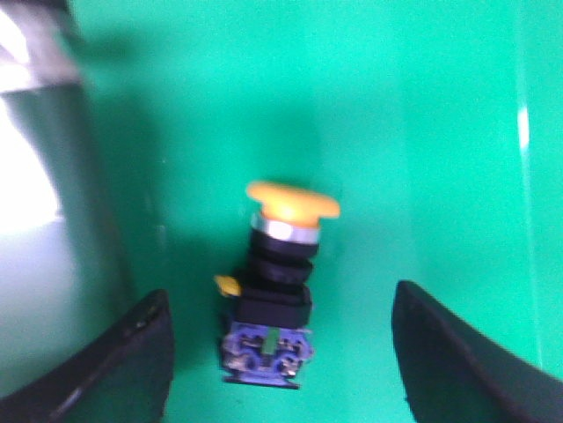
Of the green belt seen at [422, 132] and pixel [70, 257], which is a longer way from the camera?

Between the green belt seen at [422, 132] and pixel [70, 257], the more distant from the lens is the green belt seen at [422, 132].

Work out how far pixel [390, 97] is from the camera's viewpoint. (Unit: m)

The range from the camera to pixel [390, 97] is 0.209 m.

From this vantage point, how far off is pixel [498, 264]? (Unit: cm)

In camera coordinates, pixel [498, 264] has a depth of 22.9 cm.

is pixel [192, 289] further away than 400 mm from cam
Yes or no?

No.

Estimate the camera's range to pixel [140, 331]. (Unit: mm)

The depth of pixel [140, 331] is 91 mm.

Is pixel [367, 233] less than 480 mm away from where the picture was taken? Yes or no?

Yes.

